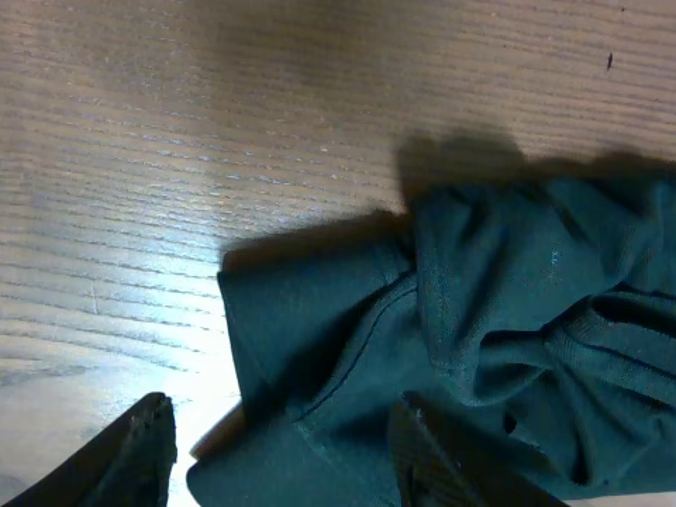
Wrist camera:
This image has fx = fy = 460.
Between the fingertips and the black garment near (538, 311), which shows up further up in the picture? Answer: the black garment near (538, 311)
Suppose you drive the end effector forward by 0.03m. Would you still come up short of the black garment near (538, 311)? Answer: yes
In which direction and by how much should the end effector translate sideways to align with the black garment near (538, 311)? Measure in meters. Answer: 0.091 to the right
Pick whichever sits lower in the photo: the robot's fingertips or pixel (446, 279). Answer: the robot's fingertips
